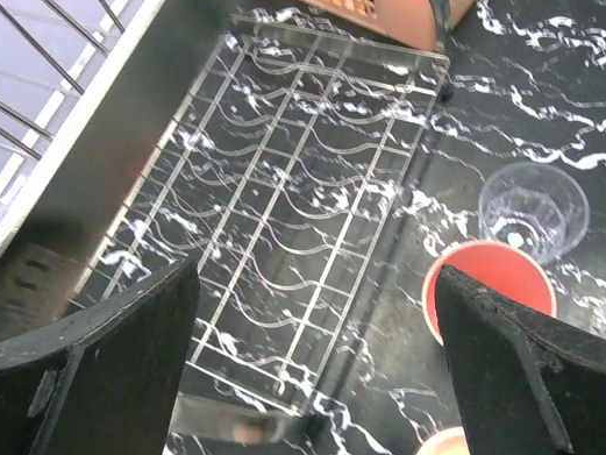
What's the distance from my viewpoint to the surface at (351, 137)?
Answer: Roughly 20.7 inches.
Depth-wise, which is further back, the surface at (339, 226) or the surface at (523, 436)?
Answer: The surface at (339, 226).
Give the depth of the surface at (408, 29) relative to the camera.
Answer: Roughly 20.8 inches.
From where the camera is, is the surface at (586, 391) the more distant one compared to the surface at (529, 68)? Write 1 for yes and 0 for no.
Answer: 0
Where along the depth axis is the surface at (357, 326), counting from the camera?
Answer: Roughly 17.7 inches.
